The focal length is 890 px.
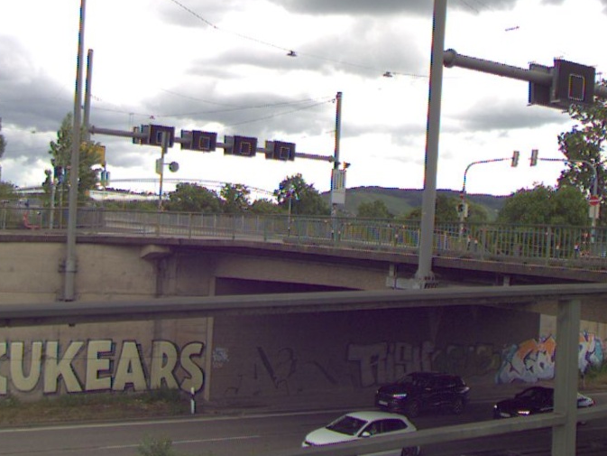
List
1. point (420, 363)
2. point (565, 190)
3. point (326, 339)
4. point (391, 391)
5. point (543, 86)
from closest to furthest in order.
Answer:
1. point (543, 86)
2. point (391, 391)
3. point (326, 339)
4. point (420, 363)
5. point (565, 190)

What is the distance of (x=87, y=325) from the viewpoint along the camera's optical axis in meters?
35.3

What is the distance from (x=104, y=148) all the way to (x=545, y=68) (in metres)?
32.1

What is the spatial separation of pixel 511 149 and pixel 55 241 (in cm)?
3466

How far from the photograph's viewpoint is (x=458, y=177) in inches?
2444

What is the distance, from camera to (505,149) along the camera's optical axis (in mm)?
59488

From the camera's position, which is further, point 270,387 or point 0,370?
point 270,387

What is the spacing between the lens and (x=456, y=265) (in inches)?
1042

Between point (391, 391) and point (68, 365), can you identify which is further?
point (391, 391)

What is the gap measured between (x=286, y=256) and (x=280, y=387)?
876 centimetres

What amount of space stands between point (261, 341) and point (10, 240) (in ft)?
39.8

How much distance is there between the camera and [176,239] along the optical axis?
37.2m

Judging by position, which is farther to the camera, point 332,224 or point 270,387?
point 270,387

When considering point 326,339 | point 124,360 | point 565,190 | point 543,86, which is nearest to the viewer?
point 543,86

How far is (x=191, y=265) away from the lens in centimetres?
3804

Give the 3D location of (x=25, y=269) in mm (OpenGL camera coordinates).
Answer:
(-10837, -1565, -33782)

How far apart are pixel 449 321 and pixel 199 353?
15.0 m

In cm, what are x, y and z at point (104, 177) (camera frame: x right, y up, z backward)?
(-1234, 301, -5398)

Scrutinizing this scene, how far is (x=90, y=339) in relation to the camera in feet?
116

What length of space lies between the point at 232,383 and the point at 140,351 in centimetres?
462

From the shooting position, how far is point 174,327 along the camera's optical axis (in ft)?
123

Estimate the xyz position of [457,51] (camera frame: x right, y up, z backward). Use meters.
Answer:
(4.37, 4.89, -25.95)

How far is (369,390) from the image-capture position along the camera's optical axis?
137ft
